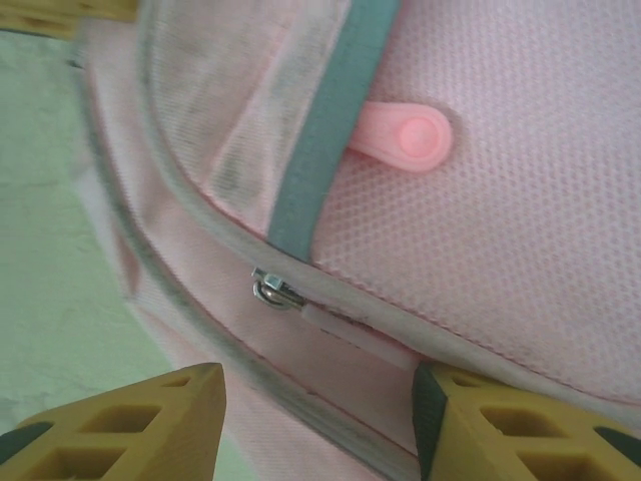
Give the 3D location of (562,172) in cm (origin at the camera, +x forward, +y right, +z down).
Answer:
(7.8, 4.9, -1.3)

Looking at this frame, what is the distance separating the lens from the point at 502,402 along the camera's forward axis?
0.07 m

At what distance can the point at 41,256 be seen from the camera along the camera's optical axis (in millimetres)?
249

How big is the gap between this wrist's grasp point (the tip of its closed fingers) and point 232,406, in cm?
3.6

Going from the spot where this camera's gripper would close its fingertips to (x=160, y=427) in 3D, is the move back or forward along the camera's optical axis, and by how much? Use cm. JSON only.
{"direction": "back", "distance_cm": 3.1}

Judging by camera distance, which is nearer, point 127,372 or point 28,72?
point 127,372

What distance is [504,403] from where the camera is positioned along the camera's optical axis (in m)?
0.07

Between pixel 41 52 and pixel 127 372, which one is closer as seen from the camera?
pixel 127 372

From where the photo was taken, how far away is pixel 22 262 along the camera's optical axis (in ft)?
0.83

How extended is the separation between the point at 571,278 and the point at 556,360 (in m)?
0.02

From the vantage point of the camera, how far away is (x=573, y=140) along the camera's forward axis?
0.08m

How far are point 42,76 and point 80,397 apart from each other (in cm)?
22.2

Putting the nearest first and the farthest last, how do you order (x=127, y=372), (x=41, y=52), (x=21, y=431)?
(x=21, y=431) < (x=127, y=372) < (x=41, y=52)

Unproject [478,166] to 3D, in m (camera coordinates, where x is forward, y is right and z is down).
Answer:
(0.081, 0.033, -0.015)

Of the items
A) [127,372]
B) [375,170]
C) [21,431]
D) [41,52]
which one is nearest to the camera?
[21,431]

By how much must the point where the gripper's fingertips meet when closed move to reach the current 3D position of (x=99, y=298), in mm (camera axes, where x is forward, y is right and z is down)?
(132, -127, 1)

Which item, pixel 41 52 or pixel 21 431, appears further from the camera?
pixel 41 52

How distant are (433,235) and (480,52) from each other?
0.129ft

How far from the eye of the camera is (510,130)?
8.0 cm

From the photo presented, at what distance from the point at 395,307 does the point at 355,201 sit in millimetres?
26

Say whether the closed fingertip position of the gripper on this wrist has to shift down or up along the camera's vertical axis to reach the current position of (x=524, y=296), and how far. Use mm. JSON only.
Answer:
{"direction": "up", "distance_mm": 21}

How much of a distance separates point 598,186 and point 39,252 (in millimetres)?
291

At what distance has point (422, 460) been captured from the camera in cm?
8.7

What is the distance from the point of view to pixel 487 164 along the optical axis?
0.264 ft

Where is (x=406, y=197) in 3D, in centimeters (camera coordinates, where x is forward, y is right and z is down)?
(8.5, 1.9, -0.9)

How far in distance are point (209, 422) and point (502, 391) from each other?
0.06 metres

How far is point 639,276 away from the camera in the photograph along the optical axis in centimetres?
8.1
